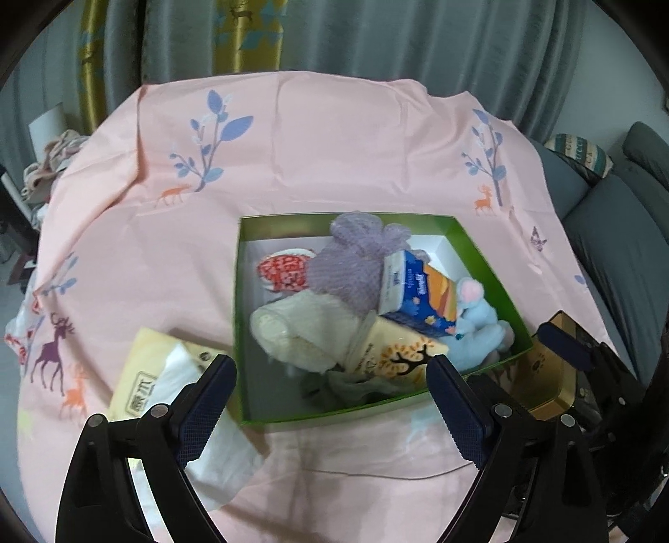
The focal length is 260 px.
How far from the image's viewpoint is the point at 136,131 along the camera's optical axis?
0.319 meters

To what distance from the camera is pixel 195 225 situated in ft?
1.064

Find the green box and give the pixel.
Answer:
(247,334)

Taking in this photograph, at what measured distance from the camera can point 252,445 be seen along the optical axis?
0.156 m

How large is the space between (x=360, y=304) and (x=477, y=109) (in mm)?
579

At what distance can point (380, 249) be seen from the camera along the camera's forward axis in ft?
0.737

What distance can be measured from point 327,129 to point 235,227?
250mm

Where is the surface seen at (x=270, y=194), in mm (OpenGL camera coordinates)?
(-101, 150, -400)

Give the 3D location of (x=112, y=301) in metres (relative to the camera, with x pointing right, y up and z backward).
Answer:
(-0.270, -0.020, -0.231)

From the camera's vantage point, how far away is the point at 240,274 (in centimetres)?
22.6

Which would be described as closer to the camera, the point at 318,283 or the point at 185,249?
the point at 318,283

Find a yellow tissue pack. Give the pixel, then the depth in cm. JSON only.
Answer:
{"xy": [146, 371], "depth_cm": 15.3}

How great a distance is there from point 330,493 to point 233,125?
20.92 inches

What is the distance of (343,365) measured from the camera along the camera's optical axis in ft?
0.655

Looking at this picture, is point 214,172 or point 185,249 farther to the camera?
point 214,172

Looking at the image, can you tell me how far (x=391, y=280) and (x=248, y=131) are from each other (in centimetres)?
38.2

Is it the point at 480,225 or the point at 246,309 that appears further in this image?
the point at 480,225

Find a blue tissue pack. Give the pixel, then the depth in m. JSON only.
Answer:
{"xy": [418, 296], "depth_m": 0.182}

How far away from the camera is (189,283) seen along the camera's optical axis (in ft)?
0.883

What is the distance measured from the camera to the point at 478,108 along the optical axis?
42.6 centimetres
